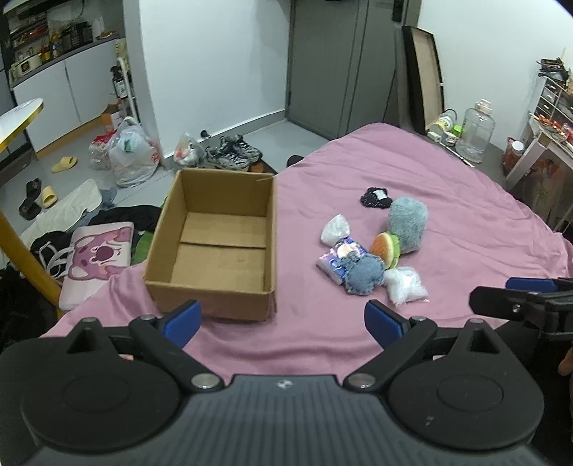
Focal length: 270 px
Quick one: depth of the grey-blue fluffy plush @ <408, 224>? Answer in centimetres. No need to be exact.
It's roughly 39cm from the lens.
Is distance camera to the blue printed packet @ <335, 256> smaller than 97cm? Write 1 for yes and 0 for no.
1
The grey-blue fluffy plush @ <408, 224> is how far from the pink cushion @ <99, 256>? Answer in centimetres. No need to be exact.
Roughly 97cm in a straight line.
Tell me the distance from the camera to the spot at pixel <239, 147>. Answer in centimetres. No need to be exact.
The depth is 127cm.
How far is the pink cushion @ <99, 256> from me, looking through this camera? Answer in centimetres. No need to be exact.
The camera is 80cm from the pink cushion @ <99, 256>.
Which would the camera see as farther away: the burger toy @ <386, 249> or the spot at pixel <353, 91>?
The spot at pixel <353, 91> is the farther one.
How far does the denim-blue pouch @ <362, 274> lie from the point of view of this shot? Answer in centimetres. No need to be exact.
About 37cm from the camera.
